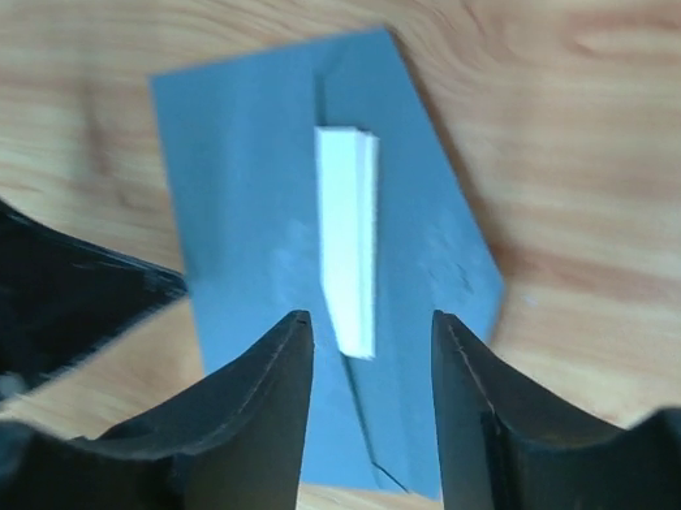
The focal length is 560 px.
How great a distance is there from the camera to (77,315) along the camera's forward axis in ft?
0.798

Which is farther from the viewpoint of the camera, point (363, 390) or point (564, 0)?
point (363, 390)

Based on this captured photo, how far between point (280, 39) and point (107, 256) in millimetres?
124

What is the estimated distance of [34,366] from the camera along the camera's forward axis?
0.721 feet

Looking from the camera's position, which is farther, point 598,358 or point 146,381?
point 146,381

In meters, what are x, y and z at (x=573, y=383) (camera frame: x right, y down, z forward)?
(0.101, 0.056, 0.236)

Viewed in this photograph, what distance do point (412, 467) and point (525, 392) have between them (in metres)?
0.201

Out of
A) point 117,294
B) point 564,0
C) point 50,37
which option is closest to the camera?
point 564,0

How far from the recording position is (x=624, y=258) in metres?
0.218

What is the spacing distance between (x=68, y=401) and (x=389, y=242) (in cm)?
24.3

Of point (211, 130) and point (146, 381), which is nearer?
point (211, 130)

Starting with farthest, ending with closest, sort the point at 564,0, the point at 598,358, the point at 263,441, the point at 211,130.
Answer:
the point at 211,130
the point at 598,358
the point at 564,0
the point at 263,441

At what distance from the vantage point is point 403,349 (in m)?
0.261

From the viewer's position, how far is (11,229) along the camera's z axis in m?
0.224

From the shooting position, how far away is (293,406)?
115 mm

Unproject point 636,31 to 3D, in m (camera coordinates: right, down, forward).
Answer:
(0.109, -0.083, 0.200)

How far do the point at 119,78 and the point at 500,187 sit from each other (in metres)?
0.201

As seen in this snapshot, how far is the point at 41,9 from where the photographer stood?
0.992 feet

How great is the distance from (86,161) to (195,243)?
8.0cm

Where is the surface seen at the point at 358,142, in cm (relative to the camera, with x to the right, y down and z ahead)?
(0.8, -5.0, 24.8)

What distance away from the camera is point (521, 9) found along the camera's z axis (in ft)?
0.701

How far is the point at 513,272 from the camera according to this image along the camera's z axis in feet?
0.775

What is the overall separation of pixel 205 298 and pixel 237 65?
120 millimetres
